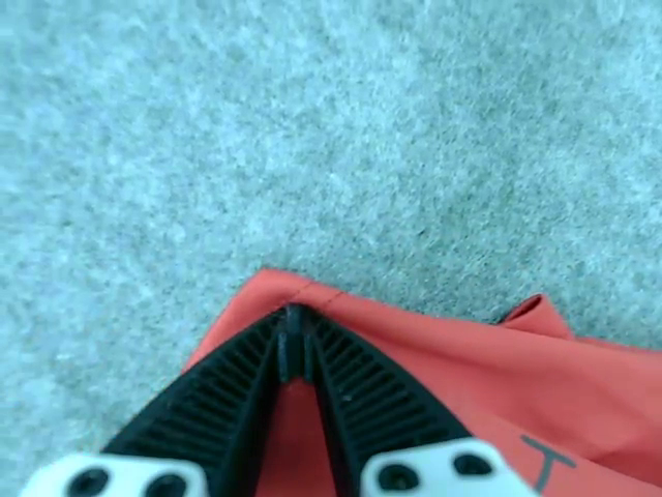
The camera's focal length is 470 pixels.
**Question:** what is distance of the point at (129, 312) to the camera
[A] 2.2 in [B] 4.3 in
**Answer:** B

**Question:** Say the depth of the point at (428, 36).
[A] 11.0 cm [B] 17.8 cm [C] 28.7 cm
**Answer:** A

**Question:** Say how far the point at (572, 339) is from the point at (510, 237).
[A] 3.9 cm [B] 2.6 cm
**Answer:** A

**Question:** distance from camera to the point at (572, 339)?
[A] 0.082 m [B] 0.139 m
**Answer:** B

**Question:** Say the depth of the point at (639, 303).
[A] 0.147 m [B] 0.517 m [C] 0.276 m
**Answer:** A

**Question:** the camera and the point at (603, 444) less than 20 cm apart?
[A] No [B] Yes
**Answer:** B

